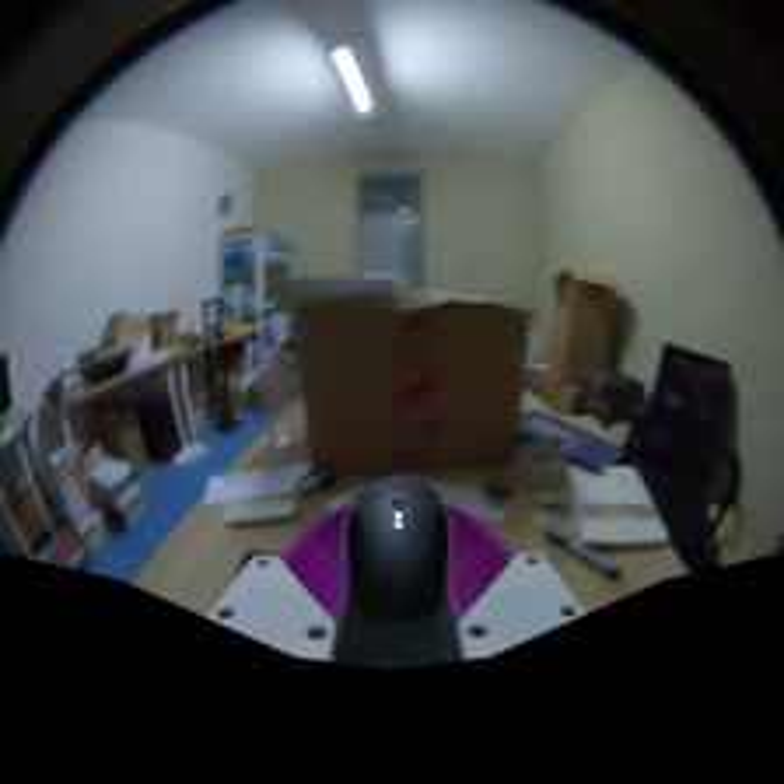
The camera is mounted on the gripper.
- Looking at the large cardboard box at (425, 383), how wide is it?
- About 38.5 cm
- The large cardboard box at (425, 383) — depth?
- About 51.2 cm
